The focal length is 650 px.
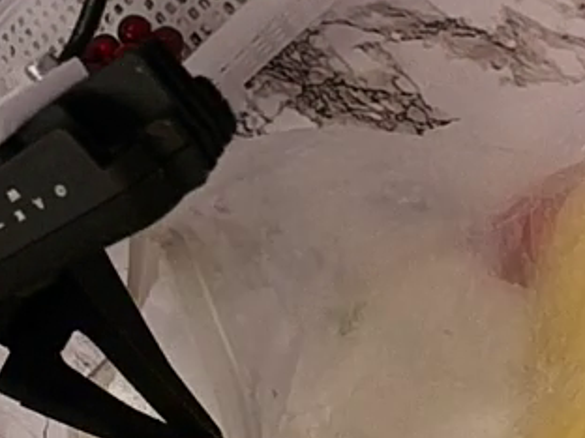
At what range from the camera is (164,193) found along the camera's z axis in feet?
0.31

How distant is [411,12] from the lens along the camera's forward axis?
354 mm

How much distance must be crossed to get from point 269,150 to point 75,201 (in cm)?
27.1

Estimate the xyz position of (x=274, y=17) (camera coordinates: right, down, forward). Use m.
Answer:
(-0.007, -0.086, 0.269)

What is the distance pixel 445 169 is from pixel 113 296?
0.689 ft

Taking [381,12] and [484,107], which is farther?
[381,12]

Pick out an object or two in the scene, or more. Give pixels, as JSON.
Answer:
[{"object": "zip-top bag", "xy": [432, 326]}]

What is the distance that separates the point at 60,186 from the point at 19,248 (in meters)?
0.02

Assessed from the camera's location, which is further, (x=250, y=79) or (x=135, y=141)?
(x=250, y=79)

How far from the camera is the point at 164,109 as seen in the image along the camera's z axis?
97 millimetres

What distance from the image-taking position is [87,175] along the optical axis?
0.09 meters

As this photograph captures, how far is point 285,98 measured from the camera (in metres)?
0.37

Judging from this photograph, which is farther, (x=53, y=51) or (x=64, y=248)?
(x=53, y=51)

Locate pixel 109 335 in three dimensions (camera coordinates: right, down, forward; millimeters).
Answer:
(-51, 33, 175)

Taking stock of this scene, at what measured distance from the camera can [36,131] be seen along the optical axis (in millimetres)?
93

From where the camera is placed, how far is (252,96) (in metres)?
0.38

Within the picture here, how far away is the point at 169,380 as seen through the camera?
0.18m

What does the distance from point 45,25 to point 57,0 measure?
0.02 metres
